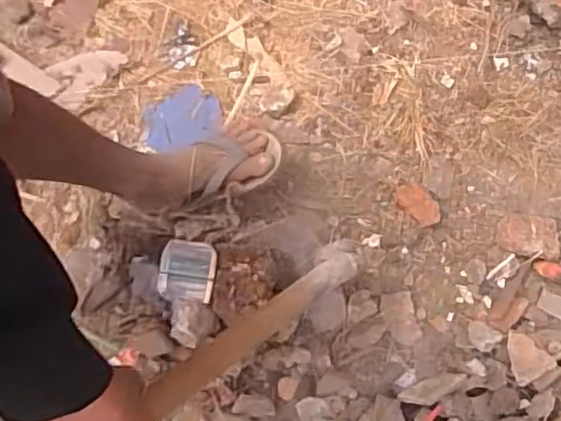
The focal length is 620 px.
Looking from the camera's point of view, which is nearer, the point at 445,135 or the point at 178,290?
the point at 178,290

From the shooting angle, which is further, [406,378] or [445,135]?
[445,135]

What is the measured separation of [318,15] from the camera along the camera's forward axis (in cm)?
125.5

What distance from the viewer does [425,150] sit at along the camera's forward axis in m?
1.14

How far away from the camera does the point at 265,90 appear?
120.6cm

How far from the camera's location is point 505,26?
117.4 centimetres

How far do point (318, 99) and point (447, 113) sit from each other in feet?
0.82

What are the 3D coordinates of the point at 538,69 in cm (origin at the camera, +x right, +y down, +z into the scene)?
(51.7, -28.6, 117.5)

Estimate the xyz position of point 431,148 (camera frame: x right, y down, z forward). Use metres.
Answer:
(0.283, -0.116, 1.141)

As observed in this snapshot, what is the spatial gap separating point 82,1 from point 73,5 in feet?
0.06

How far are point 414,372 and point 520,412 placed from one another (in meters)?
0.17

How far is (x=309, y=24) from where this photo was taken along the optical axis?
1251 millimetres

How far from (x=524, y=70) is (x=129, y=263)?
31.56 inches

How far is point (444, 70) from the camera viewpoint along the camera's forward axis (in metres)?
1.19

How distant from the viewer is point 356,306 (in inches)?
39.33

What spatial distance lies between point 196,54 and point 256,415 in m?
0.69

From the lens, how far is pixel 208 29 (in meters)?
1.27

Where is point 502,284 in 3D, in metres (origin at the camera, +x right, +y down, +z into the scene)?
(0.368, 0.125, 0.993)

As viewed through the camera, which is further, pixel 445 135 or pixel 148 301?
pixel 445 135

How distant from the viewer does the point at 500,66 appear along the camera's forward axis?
3.855 feet

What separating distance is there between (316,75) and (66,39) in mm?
472
